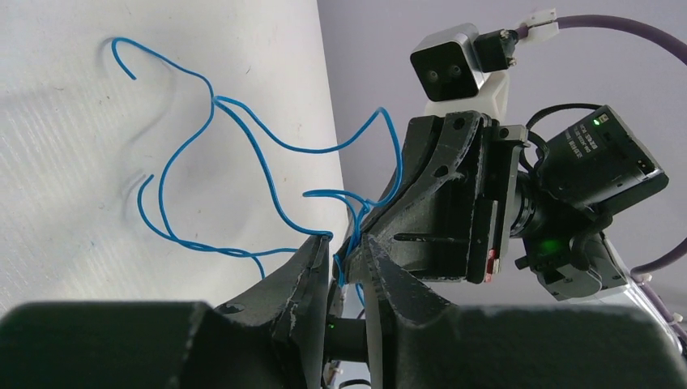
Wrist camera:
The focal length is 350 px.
### How far away does pixel column 305, row 324 sit from the point where this was shot, in centimetres?
7.1 centimetres

### Which has the larger distance to the camera, pixel column 445, row 83 or pixel column 476, row 275?
Pixel column 445, row 83

### What's the distance to pixel column 241, row 275 from the camera position, in centimetres?
29.2 centimetres

### Going by depth from the camera, is pixel column 196, row 80 the nearer one relative to pixel column 135, row 190? (Y/N)
N

